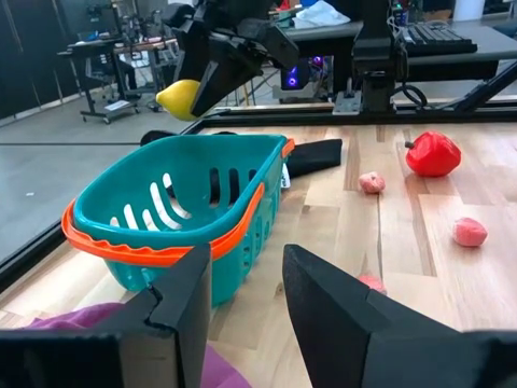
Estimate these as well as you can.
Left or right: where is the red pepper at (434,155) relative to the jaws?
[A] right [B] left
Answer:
[A]
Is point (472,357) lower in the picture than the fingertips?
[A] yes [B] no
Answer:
[A]
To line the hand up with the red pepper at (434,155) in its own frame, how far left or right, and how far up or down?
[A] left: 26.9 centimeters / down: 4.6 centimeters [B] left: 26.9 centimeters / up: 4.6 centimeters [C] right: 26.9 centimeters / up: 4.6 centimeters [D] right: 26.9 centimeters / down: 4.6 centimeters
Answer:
[D]
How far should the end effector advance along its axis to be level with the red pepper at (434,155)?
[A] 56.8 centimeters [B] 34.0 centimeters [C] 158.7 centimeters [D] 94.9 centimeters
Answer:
[B]
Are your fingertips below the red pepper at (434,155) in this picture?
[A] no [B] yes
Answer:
[B]
